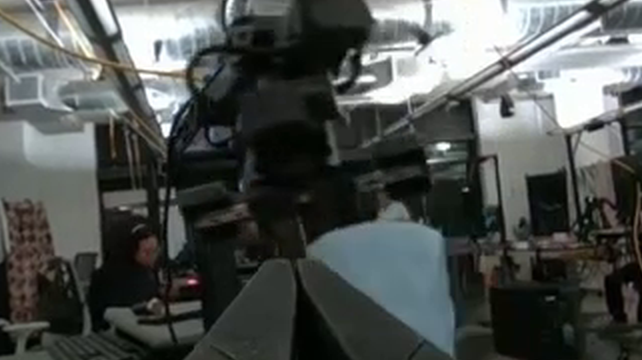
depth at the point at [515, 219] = 5.25 m
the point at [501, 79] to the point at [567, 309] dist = 1.89 m
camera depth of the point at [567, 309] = 4.49 m
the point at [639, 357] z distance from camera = 4.27 m
